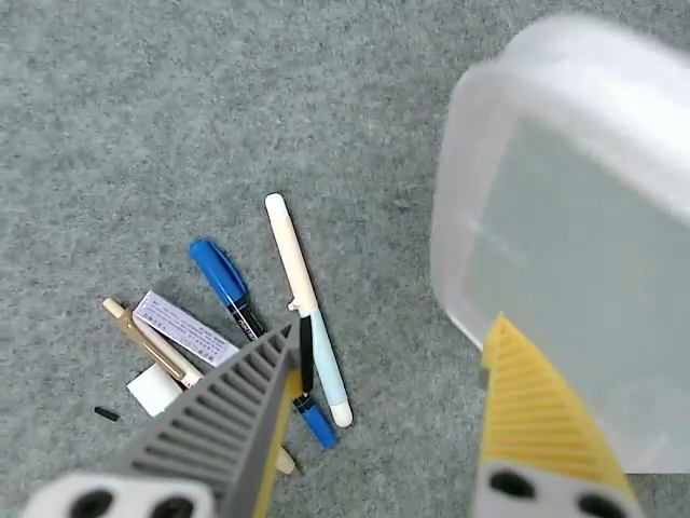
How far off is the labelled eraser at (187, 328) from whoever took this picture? around 26.1 cm
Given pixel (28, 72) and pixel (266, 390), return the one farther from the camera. pixel (28, 72)
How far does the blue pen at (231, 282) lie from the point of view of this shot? around 27.4 cm
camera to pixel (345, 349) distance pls around 29.5 cm
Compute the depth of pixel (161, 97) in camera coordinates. around 28.4 cm
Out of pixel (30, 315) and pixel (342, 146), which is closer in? pixel (30, 315)
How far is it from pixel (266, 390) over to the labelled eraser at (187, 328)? around 17.4 cm
